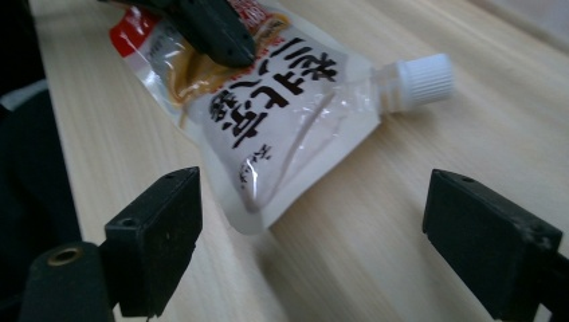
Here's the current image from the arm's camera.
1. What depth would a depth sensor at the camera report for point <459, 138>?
Approx. 118mm
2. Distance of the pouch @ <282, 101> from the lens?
Approx. 117mm
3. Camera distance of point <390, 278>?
Approx. 104mm
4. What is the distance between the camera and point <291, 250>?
Approx. 117mm
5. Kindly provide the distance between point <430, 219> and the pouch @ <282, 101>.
Approx. 71mm
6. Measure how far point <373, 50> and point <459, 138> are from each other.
Approx. 60mm
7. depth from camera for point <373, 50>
Approx. 145mm
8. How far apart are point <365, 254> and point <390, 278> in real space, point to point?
Approx. 11mm
